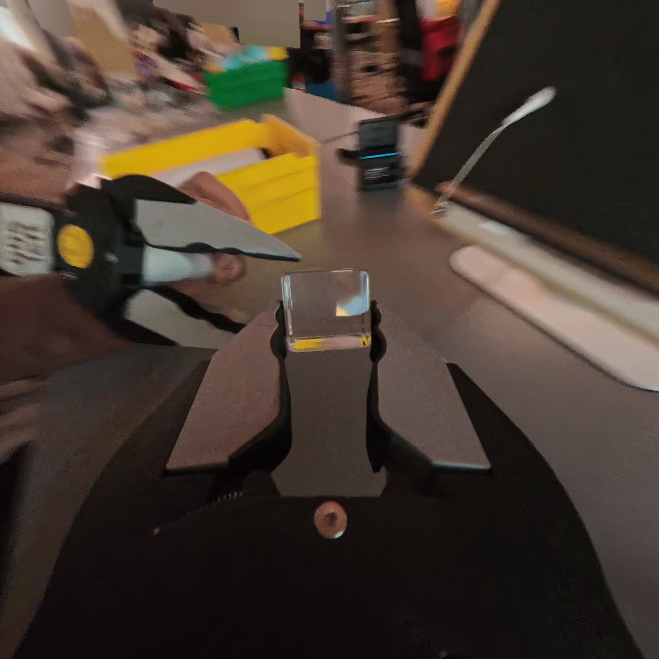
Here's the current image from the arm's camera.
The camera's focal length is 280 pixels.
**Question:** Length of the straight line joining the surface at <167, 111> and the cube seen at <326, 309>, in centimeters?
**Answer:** Roughly 141.9 centimeters.

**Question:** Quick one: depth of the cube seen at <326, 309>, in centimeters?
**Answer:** About 12.3 centimeters.

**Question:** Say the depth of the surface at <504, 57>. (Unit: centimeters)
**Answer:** Around 21.3 centimeters.

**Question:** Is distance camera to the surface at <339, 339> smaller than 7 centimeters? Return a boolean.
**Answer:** false

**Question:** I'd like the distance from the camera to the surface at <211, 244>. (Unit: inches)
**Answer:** Close to 6.0 inches.

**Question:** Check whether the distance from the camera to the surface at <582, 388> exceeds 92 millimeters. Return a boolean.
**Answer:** true

